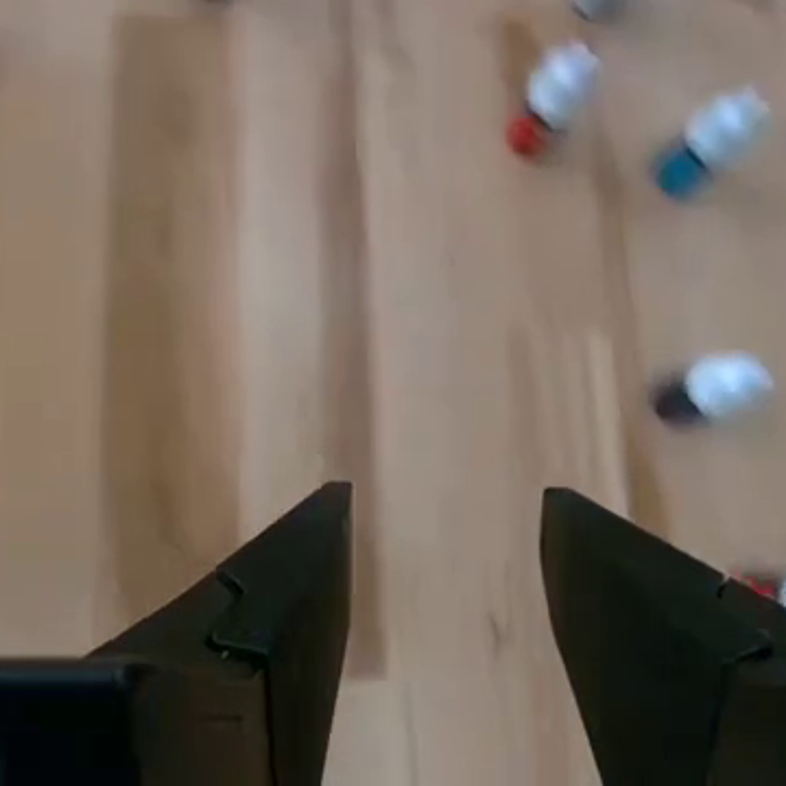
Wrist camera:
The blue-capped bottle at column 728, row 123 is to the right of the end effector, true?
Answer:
yes
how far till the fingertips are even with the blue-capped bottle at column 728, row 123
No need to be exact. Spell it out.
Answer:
sixteen centimetres
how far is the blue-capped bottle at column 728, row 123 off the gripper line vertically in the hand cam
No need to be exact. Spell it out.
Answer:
up by six centimetres
